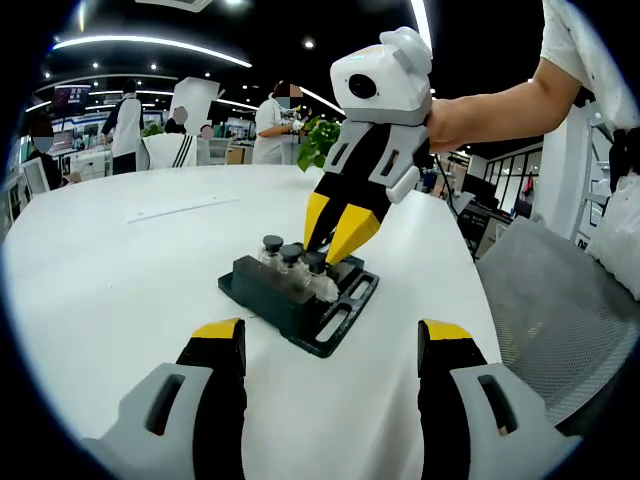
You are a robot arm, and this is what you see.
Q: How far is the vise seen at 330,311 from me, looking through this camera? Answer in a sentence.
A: The range from the camera to the vise seen at 330,311 is 197 mm.
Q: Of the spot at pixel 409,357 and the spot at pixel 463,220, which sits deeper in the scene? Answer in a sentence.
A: Comparing the spot at pixel 463,220 and the spot at pixel 409,357, the more distant object is the spot at pixel 463,220.
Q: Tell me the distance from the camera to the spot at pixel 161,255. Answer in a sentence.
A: The spot at pixel 161,255 lies at roughly 214 mm from the camera.
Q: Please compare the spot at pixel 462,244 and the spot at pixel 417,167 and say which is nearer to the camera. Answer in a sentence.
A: Comparing the spot at pixel 462,244 and the spot at pixel 417,167, the smaller distance from the camera belongs to the spot at pixel 417,167.
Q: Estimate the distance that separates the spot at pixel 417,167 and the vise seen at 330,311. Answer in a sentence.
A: The distance from the spot at pixel 417,167 to the vise seen at 330,311 is 152 mm.
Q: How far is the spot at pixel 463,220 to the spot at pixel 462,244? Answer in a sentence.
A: As the crow flies, the spot at pixel 463,220 to the spot at pixel 462,244 is 2765 mm.
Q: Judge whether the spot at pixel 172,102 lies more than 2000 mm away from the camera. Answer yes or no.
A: yes
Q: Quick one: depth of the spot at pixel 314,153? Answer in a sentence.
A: Seen from the camera, the spot at pixel 314,153 lies at a depth of 761 mm.
